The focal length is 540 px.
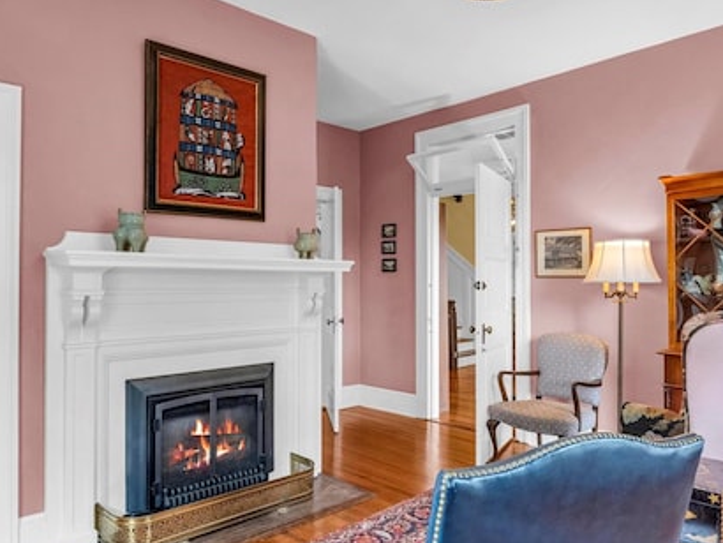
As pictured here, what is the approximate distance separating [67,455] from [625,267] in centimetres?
328

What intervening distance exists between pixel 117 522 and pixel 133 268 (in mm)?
1173

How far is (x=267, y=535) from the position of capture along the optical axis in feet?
8.93

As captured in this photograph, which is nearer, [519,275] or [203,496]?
[203,496]

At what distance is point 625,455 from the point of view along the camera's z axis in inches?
36.3

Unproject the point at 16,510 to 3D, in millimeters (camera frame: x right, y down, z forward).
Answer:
(-1545, 1073, 2411)

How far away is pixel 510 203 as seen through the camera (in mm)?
4450

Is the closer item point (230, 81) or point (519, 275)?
point (230, 81)

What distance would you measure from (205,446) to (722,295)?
3098 mm

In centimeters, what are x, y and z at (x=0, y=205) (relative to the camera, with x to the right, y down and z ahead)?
(-160, -29, 240)

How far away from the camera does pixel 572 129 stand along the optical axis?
4.14 metres

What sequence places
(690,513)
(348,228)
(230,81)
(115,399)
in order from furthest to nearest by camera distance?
(348,228)
(230,81)
(115,399)
(690,513)

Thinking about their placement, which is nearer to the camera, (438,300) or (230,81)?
(230,81)

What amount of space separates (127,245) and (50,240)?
346 mm

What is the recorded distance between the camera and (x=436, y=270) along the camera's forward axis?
511cm

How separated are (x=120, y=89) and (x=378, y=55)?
6.12ft

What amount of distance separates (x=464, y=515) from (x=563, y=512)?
18 cm

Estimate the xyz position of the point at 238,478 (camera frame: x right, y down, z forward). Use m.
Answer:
(-0.67, 1.14, 2.97)

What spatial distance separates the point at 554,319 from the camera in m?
4.22

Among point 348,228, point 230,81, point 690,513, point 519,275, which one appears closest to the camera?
point 690,513

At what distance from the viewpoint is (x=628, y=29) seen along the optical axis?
11.5 feet

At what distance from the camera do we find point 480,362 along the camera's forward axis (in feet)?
12.4

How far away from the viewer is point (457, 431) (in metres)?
4.66
